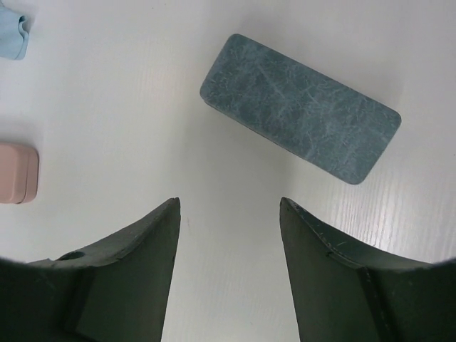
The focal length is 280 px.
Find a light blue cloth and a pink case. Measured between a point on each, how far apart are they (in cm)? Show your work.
Light blue cloth: pixel (13, 35), depth ≈ 33.7 cm
Pink case: pixel (18, 158), depth ≈ 31.4 cm
Offset in the image plane ≈ 15.3 cm
Depth offset = 33.7 − 31.4 = 2.3 cm
Total distance = √(offset in the image plane² + depth offset²) = √(15.3² + 2.3²) = 15.5 cm
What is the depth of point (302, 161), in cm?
25.9
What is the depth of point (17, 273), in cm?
4.0
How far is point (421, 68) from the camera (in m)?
0.23
